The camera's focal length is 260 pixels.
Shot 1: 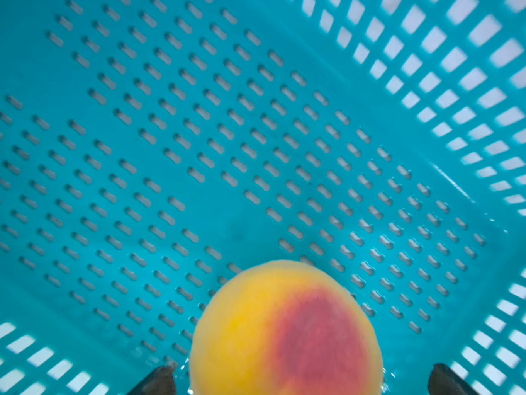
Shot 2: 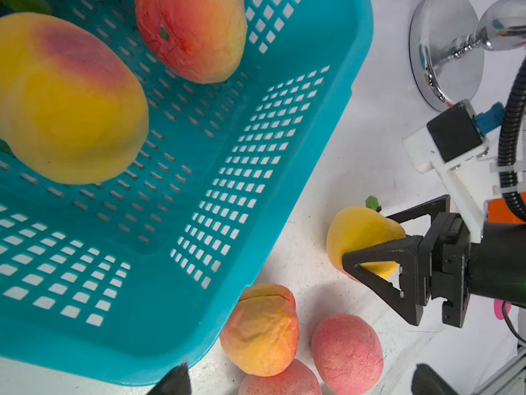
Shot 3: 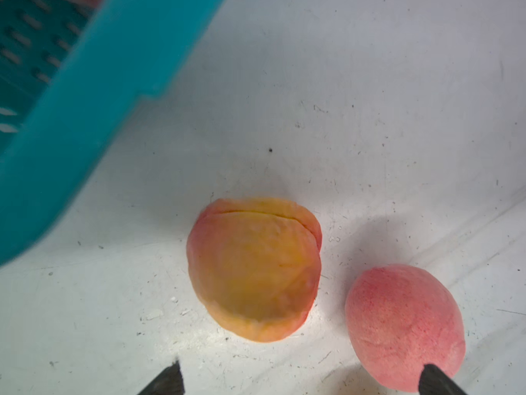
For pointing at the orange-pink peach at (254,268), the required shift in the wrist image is up.
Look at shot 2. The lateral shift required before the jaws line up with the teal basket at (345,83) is 3 cm right.
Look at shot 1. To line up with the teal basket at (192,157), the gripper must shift left.
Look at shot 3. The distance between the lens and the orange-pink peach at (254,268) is 11 cm.
